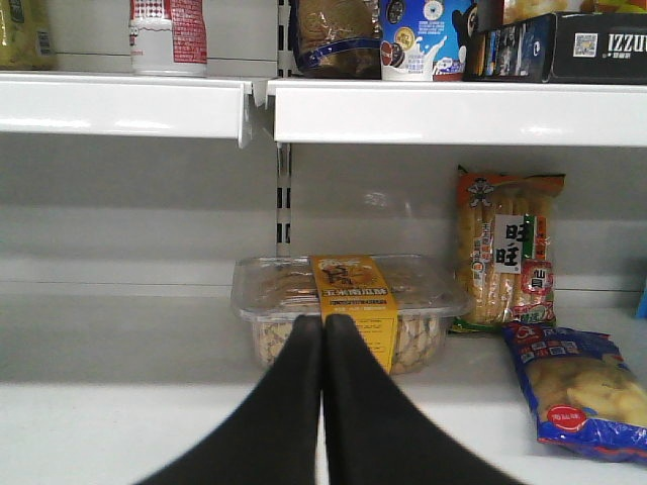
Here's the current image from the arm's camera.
Along the optical axis, what's the offset from the biscuit tray near (349, 288) to the spot at pixel (472, 220), in inches?

Approx. 4.0 inches

how far is it the spot at pixel (565, 427) to the biscuit tray near (349, 288)
[inches]

Approx. 8.6 inches

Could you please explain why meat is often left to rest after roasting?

Resting lets the juices settle back through the meat, so less is lost when it is carved.

Tell me the distance from the viewpoint to the spot at pixel (261, 415). [inches]

Approx. 2.9 inches

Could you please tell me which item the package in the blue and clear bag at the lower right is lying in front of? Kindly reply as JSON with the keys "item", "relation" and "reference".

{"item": "blue and clear bag", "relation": "in front of", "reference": "upright clear and red snack packet"}

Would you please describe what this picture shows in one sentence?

Packaged foods, including a clear plastic container with a yellow label and several snack bags, sit on white shelving, with a dark pointed gripper reaching in from the bottom.

Can you tell if the spot at pixel (210, 421) is more than 40 inches away from the camera?

No

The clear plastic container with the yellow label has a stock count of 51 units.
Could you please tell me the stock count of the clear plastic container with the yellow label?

The stock count of that container is 51 units.

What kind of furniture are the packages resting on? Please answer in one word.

Shelves

